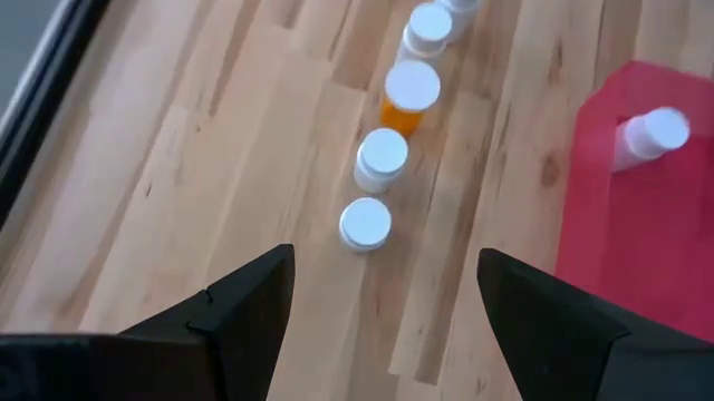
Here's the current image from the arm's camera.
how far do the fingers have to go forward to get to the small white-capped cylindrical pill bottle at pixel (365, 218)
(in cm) Roughly 15.1 cm ahead of the tips.
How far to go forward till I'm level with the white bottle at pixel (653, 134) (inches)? Approximately 7.8 in.
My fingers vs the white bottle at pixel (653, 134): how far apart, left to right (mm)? Best guess: 230 mm to the right.
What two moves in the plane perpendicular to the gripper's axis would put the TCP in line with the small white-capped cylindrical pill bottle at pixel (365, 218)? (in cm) It's 0.7 cm to the left and 4.6 cm down in the gripper's frame.
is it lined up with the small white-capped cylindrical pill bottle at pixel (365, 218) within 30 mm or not No
